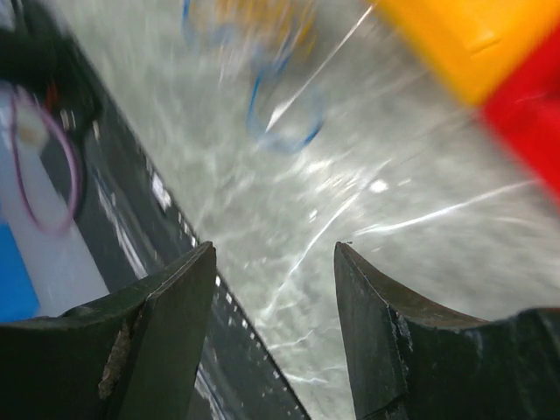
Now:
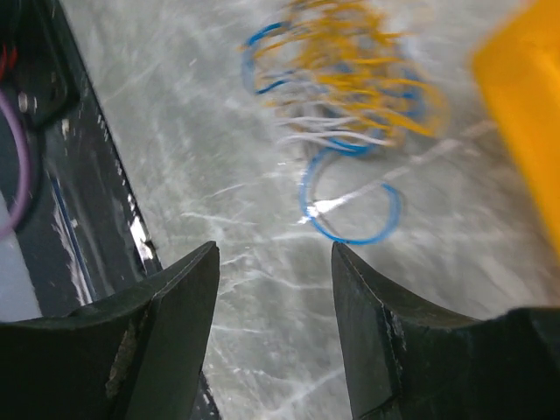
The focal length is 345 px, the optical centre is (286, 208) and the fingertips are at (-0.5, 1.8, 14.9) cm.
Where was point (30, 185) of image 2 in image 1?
[79, 182]
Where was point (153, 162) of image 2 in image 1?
[159, 130]
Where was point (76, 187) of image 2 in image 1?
[111, 172]
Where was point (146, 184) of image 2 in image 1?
[157, 148]
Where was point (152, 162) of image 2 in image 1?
[158, 130]
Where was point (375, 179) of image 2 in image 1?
[302, 83]
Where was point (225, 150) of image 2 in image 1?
[204, 101]
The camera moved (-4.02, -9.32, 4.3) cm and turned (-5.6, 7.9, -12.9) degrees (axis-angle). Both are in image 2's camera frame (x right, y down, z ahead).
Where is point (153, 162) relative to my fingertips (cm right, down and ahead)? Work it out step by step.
Match in image 1: (159, 130)
Lens distortion: small
With the camera's turn undone = (159, 130) rotated by (5.6, -7.9, 12.9) degrees = (124, 53)
Shift in y = 53 − 162 = -109 px
Pixels from centre = 53 − 208 = -155 px
Depth = (focal length × move down − pixels from centre × move ahead) / shift = (345 × (-9.32) − (-155) × 4.3) / (-109) = (-3215.4 − (-666.5)) / (-109) = -2548.9 / (-109) = 23.4 cm
Right of the camera = (x − centre x) × depth / focal length = (153 − 286) × 23.4 / 345 = -9.0 cm
Down from the camera = (y − centre y) × depth / focal length = (162 − 208) × 23.4 / 345 = -3.1 cm
From the fingertips = (right, down, depth) − fingertips = (-9.0, -3.1, 23.4) − (-0.5, 1.8, 14.9) = (-8.5, -4.9, 8.5) cm
Between the fingers? no
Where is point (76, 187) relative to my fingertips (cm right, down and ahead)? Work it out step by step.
Match in image 1: (111, 172)
Lens distortion: small
With the camera's turn undone = (111, 172) rotated by (5.6, -7.9, 12.9) degrees = (60, 85)
Shift in y = 85 − 187 = -102 px
Pixels from centre = 85 − 208 = -123 px
Depth = (focal length × move down − pixels from centre × move ahead) / shift = (345 × (-9.32) − (-123) × 4.3) / (-102) = (-3215.4 − (-528.9)) / (-102) = -2686.5 / (-102) = 26.3 cm
Right of the camera = (x − centre x) × depth / focal length = (76 − 286) × 26.3 / 345 = -16.0 cm
Down from the camera = (y − centre y) × depth / focal length = (187 − 208) × 26.3 / 345 = -1.6 cm
From the fingertips = (right, down, depth) − fingertips = (-16.0, -1.6, 26.3) − (-0.5, 1.8, 14.9) = (-15.5, -3.4, 11.4) cm
Between the fingers? no
